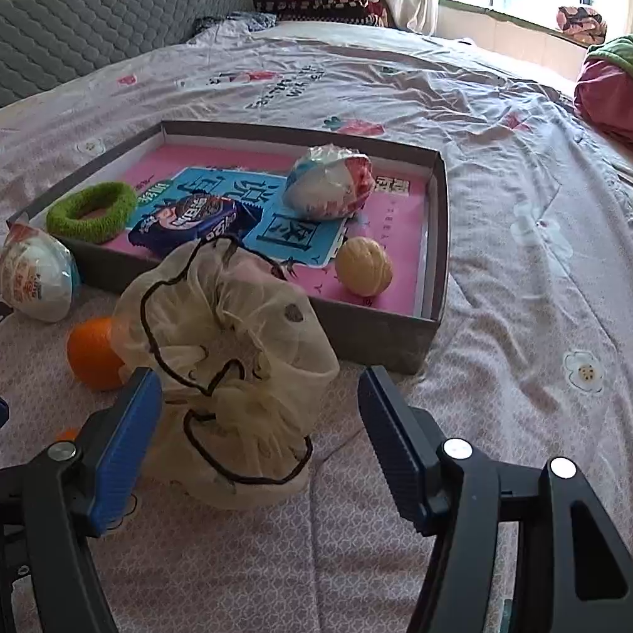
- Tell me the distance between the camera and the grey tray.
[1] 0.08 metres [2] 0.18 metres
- 2
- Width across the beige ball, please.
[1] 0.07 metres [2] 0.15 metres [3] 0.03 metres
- 3
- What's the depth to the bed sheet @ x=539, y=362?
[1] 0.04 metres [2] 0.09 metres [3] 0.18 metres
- 3
